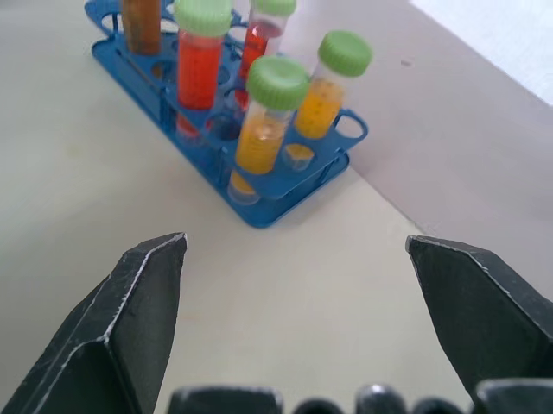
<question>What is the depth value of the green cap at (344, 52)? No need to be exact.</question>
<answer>roughly 9 in</answer>
